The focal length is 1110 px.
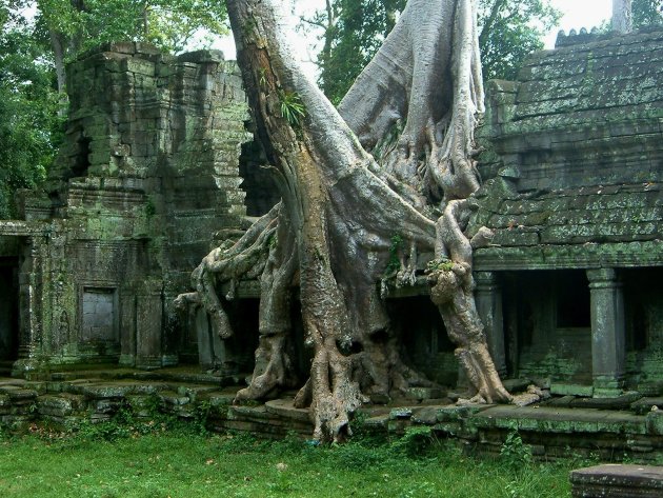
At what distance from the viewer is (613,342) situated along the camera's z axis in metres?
10.9

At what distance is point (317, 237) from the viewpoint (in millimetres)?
12664

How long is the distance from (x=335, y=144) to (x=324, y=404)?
3.08 m

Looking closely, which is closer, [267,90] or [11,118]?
[267,90]

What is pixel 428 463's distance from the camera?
10383mm

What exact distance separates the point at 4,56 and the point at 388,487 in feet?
53.4

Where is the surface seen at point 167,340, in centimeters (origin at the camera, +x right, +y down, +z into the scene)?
(-255, 143, 1725)

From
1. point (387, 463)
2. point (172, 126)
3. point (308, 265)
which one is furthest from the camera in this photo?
point (172, 126)

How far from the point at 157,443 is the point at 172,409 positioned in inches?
60.4

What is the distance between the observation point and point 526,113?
12398 millimetres

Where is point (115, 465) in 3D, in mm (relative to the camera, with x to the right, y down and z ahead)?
(-2270, 2276, 11633)

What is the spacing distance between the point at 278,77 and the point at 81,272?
6.42 m

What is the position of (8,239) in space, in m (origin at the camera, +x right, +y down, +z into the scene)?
(-5.34, -0.16, 18.34)

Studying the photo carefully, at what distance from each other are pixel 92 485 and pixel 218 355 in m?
5.17

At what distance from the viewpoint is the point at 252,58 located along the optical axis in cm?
1284

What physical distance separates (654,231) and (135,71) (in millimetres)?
10536

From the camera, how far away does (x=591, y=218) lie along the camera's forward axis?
1119 centimetres

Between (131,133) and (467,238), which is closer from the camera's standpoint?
(467,238)

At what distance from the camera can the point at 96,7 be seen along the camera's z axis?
25844 millimetres

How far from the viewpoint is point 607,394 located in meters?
10.9

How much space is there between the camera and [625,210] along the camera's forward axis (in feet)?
36.2

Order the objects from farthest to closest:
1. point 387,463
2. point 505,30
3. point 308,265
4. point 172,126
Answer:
point 505,30 > point 172,126 > point 308,265 > point 387,463

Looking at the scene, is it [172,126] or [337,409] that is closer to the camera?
[337,409]
